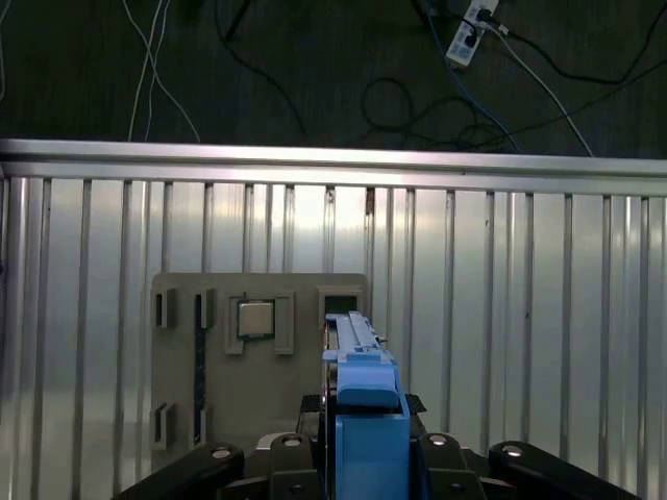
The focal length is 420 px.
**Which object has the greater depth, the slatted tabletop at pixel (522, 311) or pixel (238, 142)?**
pixel (238, 142)

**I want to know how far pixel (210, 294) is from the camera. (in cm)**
approx. 38 cm

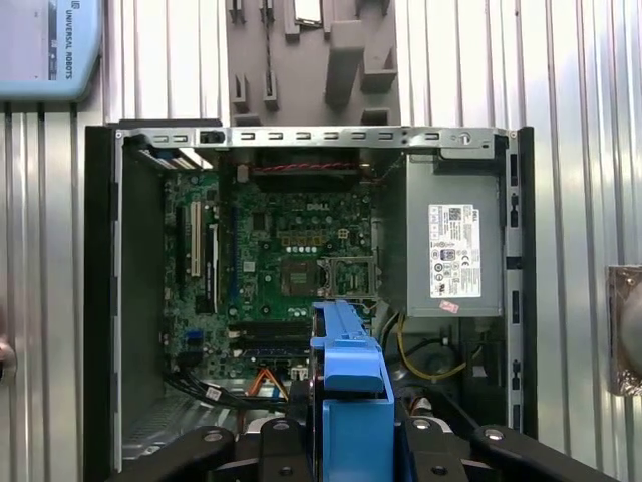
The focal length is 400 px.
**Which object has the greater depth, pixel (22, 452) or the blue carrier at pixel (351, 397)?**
pixel (22, 452)

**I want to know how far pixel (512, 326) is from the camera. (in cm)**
approx. 32 cm

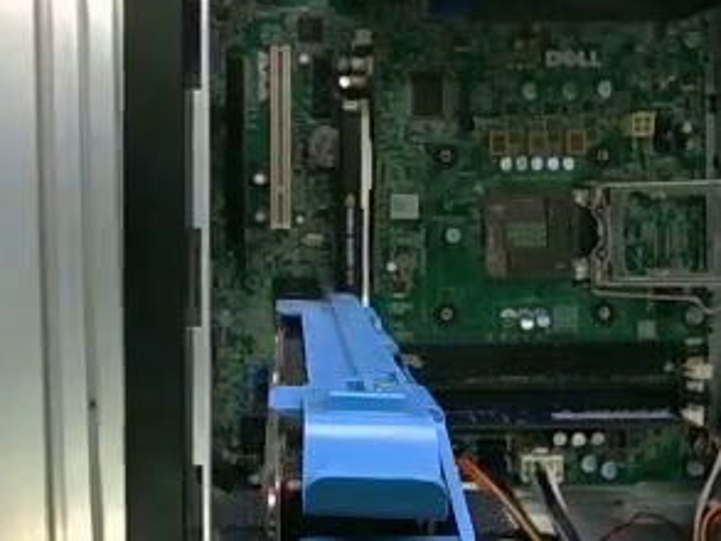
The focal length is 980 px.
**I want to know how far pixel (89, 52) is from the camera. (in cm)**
approx. 47 cm

